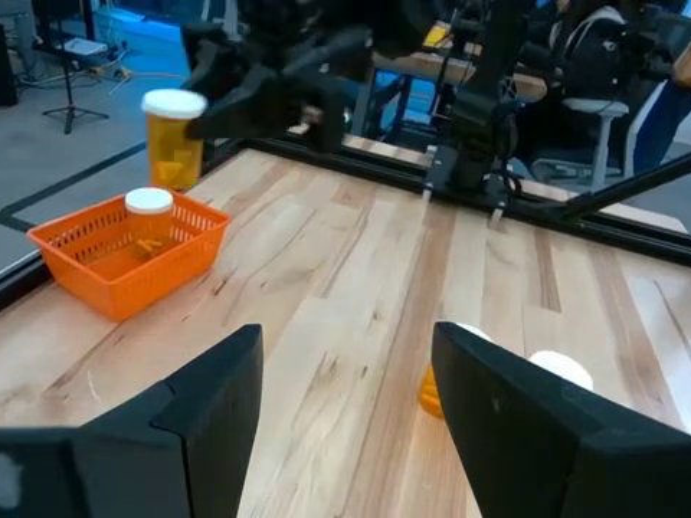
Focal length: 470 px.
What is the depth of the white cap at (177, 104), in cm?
33.3
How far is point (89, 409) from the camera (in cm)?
32.7
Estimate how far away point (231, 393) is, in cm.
7.7
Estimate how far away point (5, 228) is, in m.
1.864
